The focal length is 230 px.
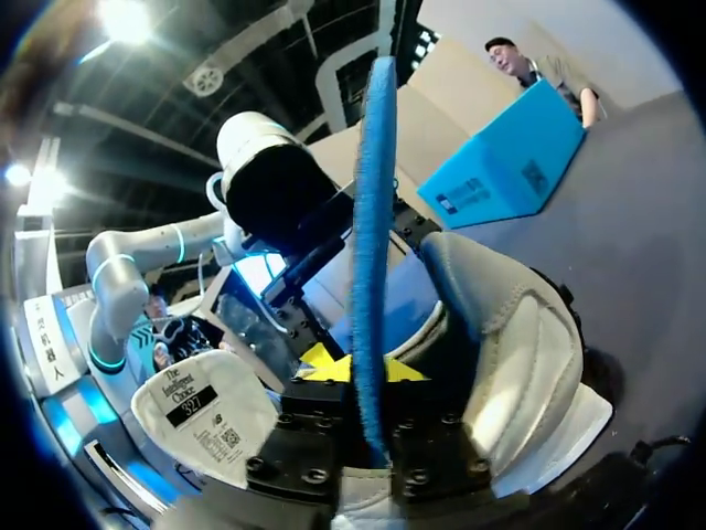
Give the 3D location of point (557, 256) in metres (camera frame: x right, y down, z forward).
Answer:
(0.188, -0.015, 0.175)

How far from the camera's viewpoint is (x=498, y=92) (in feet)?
4.337

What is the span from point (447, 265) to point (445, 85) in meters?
2.538

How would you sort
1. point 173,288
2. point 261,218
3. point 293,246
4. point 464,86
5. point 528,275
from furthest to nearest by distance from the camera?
1. point 173,288
2. point 464,86
3. point 293,246
4. point 261,218
5. point 528,275

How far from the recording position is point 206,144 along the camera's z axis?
280.9 centimetres

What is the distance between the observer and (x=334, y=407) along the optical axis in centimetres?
7.0

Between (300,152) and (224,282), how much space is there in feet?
8.639

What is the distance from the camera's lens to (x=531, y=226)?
257 mm

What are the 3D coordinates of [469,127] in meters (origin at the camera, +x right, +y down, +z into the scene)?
(1.059, -1.510, 1.931)

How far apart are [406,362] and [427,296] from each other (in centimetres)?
28.5

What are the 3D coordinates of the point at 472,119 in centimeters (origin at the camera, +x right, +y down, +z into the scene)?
(105.4, -153.4, 181.1)

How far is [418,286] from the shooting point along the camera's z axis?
46.5 centimetres

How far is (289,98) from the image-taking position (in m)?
3.298

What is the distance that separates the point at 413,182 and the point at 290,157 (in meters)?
2.213

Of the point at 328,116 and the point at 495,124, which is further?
the point at 328,116

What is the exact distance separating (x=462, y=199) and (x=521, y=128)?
0.651ft

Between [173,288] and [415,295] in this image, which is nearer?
[415,295]

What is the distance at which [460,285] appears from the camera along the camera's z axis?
75 millimetres

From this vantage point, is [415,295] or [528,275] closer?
[528,275]

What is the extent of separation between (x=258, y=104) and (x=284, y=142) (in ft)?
14.520

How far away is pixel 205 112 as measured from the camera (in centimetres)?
227.9

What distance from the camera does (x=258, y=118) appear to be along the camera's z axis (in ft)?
0.748

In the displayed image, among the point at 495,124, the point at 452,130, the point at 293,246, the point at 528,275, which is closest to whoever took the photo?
the point at 528,275
